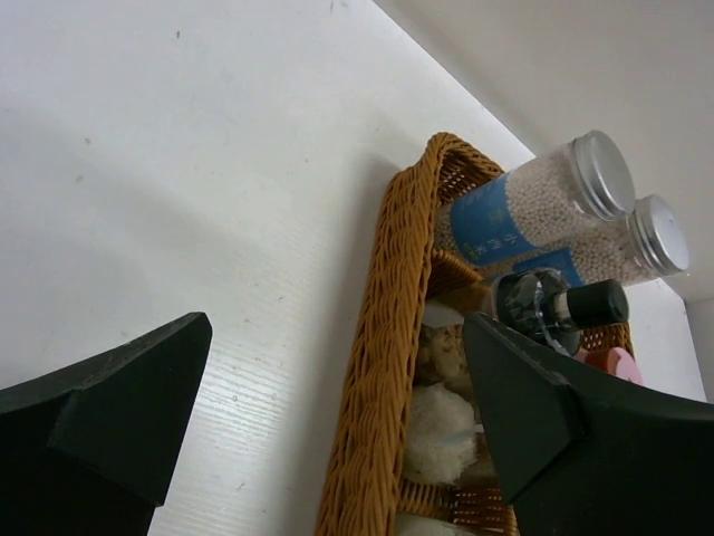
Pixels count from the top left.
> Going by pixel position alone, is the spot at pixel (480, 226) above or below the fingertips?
above
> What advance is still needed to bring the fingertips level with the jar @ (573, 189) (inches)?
4.9 inches
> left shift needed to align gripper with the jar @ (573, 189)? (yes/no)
no
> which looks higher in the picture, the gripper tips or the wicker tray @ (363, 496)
the gripper tips
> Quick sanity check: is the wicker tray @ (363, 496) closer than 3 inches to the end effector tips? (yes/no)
no
